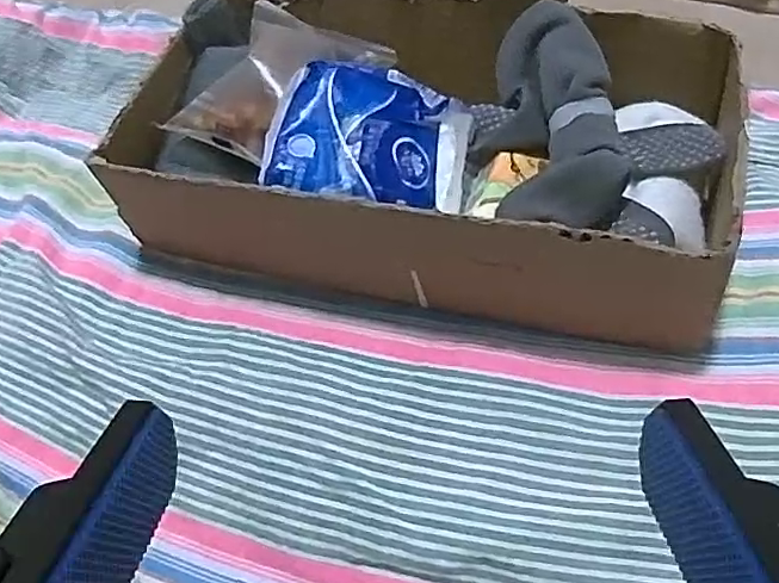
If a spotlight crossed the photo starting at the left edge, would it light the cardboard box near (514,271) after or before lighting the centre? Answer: after
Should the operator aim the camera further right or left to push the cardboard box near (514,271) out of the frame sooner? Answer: left
